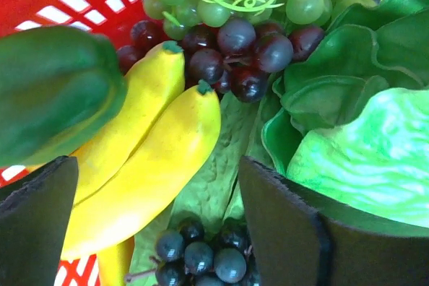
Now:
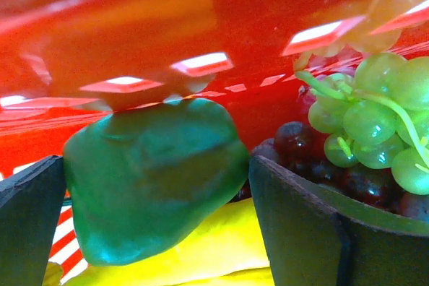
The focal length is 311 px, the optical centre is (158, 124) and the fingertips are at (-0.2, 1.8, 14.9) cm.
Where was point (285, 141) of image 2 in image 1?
[138, 38]
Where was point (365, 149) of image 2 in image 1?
[182, 11]
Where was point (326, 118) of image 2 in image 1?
[155, 4]
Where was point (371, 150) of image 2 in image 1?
[184, 9]
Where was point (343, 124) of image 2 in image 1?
out of view
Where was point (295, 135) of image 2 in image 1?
[143, 30]
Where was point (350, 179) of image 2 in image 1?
[185, 41]
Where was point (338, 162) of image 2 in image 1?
[178, 37]
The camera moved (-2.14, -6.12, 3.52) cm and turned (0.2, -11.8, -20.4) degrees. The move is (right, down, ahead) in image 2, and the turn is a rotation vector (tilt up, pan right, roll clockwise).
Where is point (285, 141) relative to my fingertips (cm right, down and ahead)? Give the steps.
In image 1: (138, 38)
Lens distortion: small
Corrected for the turn = (138, 38) rotated by (-0.2, 11.8, 20.4) degrees = (233, 47)
Shift in y = 47 − 141 = -94 px
Pixels from centre = 47 − 124 = -77 px
Depth = (focal length × move down − pixels from centre × move ahead) ÷ shift = (311 × (-6.12) − (-77) × 3.52) ÷ (-94) = (-1903.32 − (-271.04)) ÷ (-94) = -1632.28 ÷ (-94) = 17.4 cm
Right of the camera = (x − centre x) × depth ÷ focal length = (285 − 158) × 17.4 ÷ 311 = 7.1 cm
Down from the camera = (y − centre y) × depth ÷ focal length = (141 − 124) × 17.4 ÷ 311 = 1.0 cm
Offset = (right, down, depth) − fingertips = (7.1, 1.0, 17.4) − (-0.2, 1.8, 14.9) = (7.3, -0.8, 2.5) cm
Between the fingers? no
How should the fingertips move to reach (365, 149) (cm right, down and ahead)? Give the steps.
In image 1: (182, 11)
Lens distortion: small
Corrected for the turn = (182, 11) rotated by (-0.2, 11.8, 20.4) degrees = (287, 34)
Shift in y = 34 − 149 = -115 px
Pixels from centre = 34 − 124 = -90 px
Depth = (focal length × move down − pixels from centre × move ahead) ÷ shift = (311 × (-6.12) − (-90) × 3.52) ÷ (-115) = (-1903.32 − (-316.8)) ÷ (-115) = -1586.52 ÷ (-115) = 13.8 cm
Right of the camera ≈ 9.4 cm
Down from the camera ≈ 1.1 cm
Offset = (right, down, depth) − fingertips = (9.4, 1.1, 13.8) − (-0.2, 1.8, 14.9) = (9.6, -0.7, -1.1) cm
Between the fingers? no
